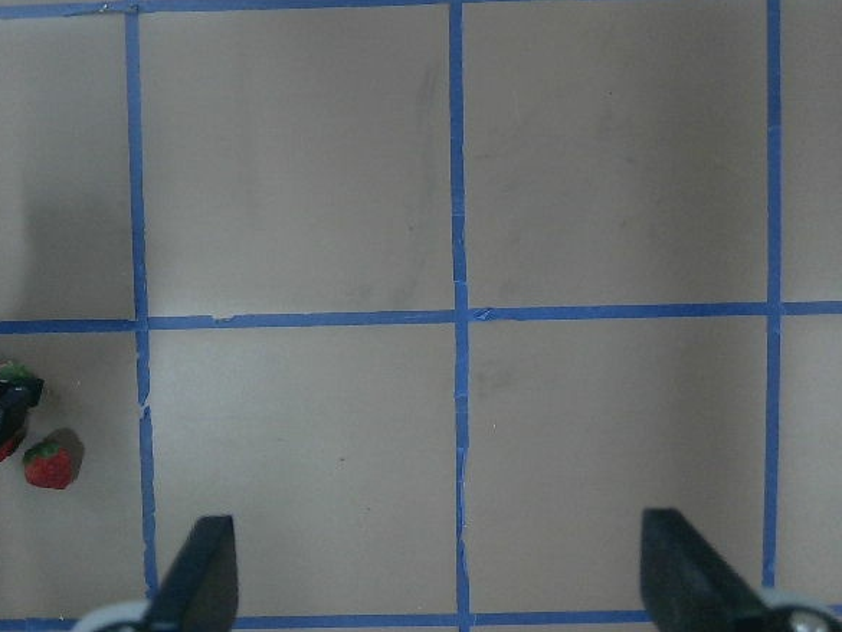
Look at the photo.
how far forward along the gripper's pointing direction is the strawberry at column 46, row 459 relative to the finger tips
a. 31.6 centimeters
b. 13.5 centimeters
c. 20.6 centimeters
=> a.
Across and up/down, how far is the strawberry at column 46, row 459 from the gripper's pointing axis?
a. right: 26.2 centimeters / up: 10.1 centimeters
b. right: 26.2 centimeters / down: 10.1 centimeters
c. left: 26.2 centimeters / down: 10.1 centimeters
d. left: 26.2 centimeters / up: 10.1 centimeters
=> c.
